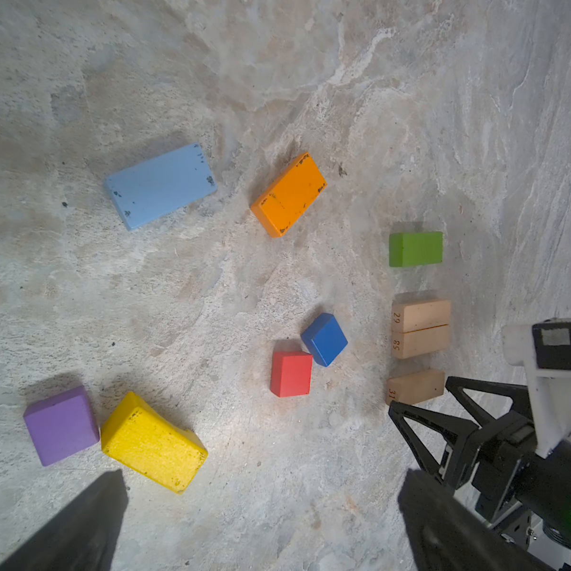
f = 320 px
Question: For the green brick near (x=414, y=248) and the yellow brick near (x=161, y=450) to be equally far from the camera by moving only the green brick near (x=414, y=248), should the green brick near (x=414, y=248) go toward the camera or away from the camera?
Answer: toward the camera

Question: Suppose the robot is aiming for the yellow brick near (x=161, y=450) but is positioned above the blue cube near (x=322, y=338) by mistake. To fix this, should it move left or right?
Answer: left

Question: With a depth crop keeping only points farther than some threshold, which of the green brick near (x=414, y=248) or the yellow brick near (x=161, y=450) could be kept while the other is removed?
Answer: the green brick

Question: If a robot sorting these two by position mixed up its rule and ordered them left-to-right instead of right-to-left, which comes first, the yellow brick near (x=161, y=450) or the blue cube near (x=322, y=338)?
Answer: the yellow brick

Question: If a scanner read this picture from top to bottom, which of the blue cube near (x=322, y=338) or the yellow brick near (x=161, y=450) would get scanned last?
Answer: the yellow brick

